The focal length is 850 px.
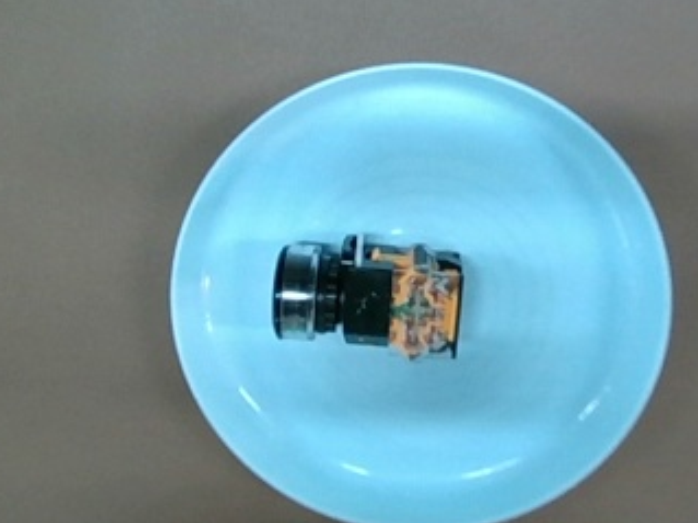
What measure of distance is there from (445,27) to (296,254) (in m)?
0.097

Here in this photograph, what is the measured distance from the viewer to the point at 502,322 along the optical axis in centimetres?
32.4

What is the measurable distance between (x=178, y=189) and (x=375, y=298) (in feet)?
0.285

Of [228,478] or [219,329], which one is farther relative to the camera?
[228,478]

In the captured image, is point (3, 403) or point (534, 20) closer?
point (534, 20)

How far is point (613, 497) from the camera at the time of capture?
34.4 centimetres

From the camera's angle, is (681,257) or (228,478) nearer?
(681,257)

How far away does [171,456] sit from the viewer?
1.179 ft

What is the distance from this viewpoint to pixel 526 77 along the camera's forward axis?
0.299 m

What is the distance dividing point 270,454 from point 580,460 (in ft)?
0.402

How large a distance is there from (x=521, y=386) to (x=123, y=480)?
0.171m

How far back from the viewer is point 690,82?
0.293 metres

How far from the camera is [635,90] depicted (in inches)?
11.64

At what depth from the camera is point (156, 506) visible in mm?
367

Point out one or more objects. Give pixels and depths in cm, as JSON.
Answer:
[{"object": "switch", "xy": [366, 296], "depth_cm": 30.1}, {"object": "plate", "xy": [559, 397], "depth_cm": 32.7}]

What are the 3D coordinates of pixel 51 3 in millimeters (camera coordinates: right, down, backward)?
(-104, -91, -309)

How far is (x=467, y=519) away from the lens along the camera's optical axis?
1.098ft

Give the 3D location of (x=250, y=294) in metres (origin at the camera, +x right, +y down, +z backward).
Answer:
(-0.037, 0.013, -0.330)
